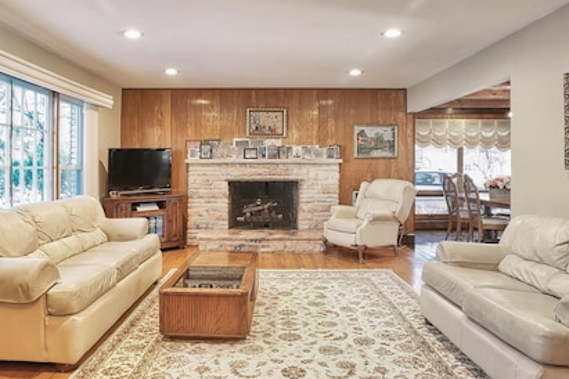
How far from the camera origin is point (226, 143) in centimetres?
659

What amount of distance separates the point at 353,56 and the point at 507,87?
3.03 m

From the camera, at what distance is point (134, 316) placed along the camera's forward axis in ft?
11.2

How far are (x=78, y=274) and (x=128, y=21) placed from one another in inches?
79.7

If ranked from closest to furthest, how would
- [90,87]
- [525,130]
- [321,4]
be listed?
[321,4], [525,130], [90,87]

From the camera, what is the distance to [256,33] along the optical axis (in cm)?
369

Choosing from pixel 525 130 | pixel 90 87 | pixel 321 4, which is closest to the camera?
pixel 321 4

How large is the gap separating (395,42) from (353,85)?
7.55 feet

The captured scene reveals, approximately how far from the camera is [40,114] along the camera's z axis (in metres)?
4.50

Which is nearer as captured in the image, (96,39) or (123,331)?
(123,331)

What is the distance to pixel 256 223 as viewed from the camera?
6774mm

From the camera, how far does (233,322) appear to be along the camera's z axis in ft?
9.56

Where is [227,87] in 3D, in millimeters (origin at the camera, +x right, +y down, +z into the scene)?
(-904, -1611, 6455)

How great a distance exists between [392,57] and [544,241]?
101 inches

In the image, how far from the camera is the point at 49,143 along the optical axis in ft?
15.2

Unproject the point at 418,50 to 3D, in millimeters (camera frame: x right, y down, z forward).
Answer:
(1385, -1452, 4326)

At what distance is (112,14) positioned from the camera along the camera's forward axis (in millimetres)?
3136

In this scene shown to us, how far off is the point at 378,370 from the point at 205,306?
119 centimetres

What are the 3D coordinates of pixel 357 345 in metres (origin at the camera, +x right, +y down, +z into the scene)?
(0.50, 1.07, 2.96)

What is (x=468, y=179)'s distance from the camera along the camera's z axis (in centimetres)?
574

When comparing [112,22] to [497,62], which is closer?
[112,22]

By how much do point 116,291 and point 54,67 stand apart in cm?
275

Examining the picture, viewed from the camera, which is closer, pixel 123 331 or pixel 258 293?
pixel 123 331
